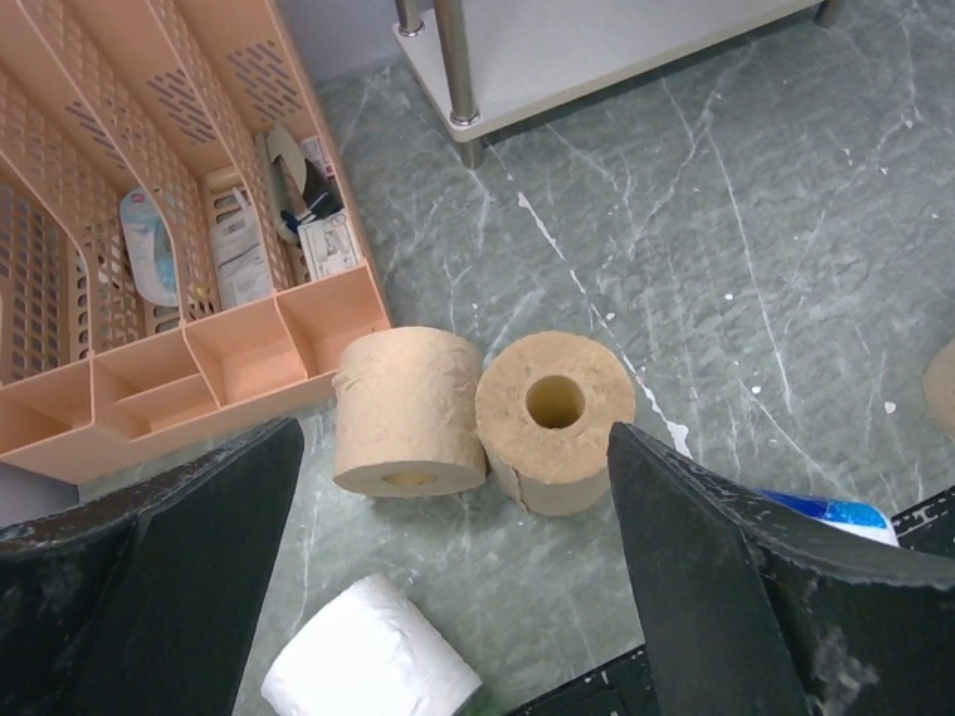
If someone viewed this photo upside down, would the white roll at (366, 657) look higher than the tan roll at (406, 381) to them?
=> Yes.
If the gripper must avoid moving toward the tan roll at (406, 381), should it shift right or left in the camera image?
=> Right.
